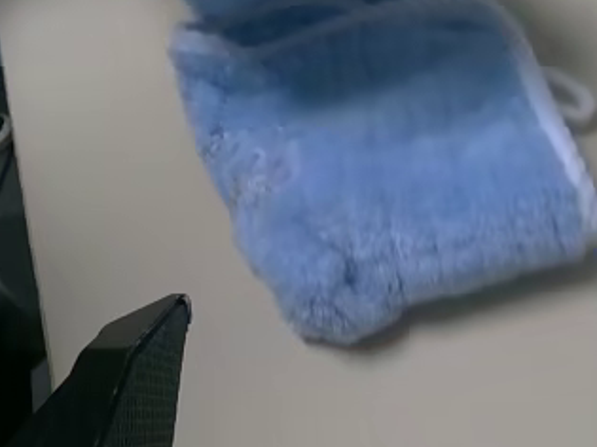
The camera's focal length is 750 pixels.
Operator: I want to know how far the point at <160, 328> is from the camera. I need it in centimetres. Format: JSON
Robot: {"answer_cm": 11.6}
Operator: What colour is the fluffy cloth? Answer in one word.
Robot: Blue
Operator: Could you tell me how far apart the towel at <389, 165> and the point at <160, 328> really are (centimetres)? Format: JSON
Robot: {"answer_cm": 16.2}
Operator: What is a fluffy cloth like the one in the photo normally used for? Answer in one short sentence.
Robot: It is normally used for wiping or drying things.
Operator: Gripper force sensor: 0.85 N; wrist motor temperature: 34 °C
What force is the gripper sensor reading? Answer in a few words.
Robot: 0.85 N
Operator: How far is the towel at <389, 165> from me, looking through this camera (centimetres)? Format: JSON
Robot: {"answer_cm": 26.4}
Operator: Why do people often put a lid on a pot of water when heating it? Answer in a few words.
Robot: To make it boil faster
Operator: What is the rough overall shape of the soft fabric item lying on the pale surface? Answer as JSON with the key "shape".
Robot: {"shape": "rectangular"}
